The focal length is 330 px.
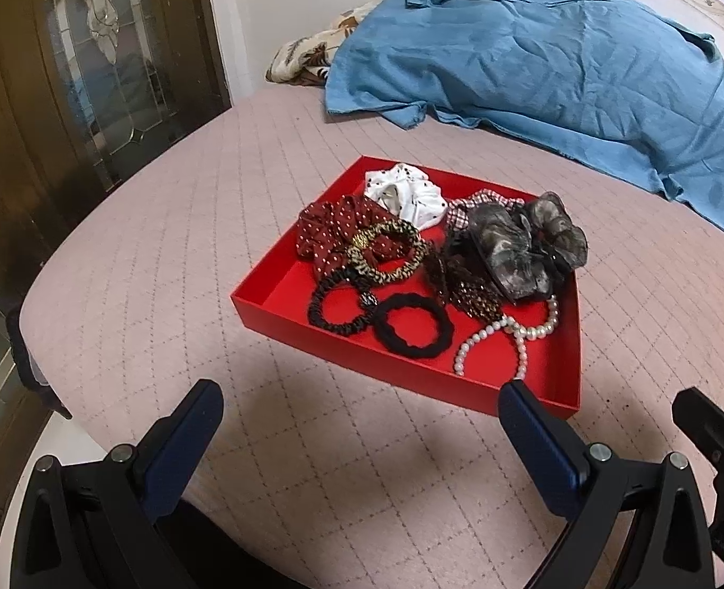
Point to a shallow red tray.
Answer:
(270, 299)

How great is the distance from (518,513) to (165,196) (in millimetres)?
539

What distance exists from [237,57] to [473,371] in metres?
1.26

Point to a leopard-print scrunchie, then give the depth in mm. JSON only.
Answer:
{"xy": [389, 251], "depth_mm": 267}

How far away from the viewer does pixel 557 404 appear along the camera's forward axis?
0.502 feet

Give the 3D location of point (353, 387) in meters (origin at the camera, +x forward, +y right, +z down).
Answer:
(0.206, -0.006, 0.061)

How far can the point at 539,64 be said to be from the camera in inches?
15.67

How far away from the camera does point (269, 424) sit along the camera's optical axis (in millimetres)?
191

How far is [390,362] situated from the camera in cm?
18.7

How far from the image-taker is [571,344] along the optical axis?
19.0cm

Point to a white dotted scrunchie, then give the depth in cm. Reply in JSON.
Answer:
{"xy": [408, 193], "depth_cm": 27.9}

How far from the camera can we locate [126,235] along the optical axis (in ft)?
1.14

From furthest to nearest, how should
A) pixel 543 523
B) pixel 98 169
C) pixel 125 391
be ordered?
pixel 98 169 → pixel 125 391 → pixel 543 523

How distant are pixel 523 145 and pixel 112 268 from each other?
25.15 inches

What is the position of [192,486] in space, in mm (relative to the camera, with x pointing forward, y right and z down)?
(164, -110, 125)

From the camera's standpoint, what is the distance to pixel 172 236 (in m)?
0.33

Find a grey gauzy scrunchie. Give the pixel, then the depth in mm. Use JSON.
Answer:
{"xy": [519, 246], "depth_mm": 219}

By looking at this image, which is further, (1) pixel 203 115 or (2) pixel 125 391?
(1) pixel 203 115

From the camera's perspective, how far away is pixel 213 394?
0.324ft

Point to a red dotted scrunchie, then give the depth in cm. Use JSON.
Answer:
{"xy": [328, 230], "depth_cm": 27.2}

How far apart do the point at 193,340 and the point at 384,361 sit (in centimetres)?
15.4

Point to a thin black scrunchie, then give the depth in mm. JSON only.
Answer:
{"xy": [336, 304], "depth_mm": 248}

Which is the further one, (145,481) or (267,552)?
(267,552)
